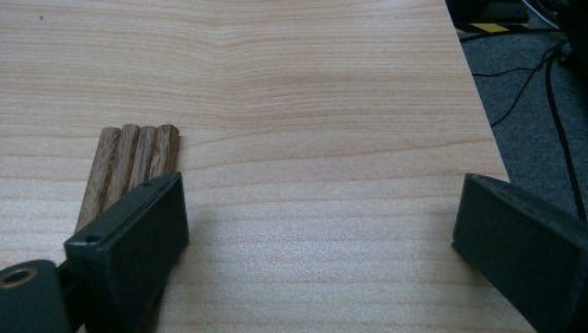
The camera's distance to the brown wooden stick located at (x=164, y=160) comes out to 0.11 meters.
